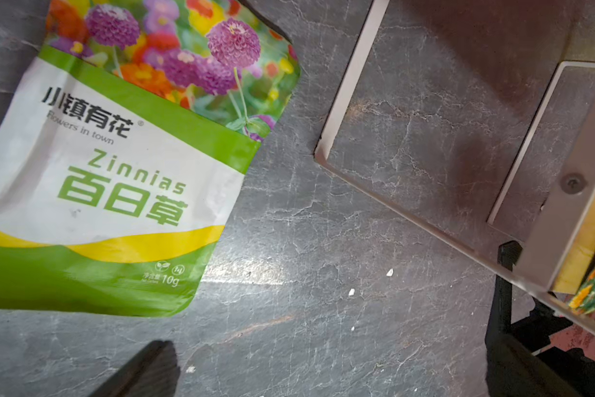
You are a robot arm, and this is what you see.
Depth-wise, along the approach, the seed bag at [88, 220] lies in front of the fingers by 7.5 cm.
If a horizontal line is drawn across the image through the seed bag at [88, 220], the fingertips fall below it.
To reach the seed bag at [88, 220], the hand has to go left.
